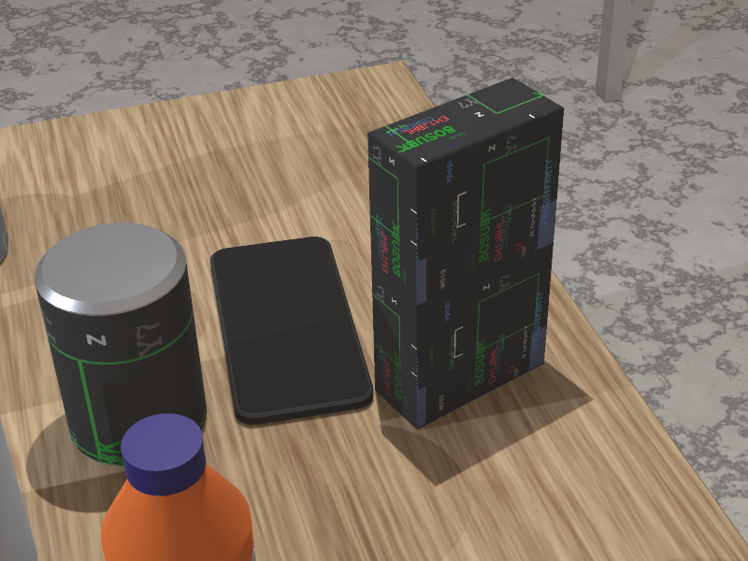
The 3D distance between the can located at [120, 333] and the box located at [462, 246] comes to 6.7 inches.
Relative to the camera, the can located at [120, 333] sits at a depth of 23.8 inches.
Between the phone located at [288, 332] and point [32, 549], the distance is 7.9 inches.
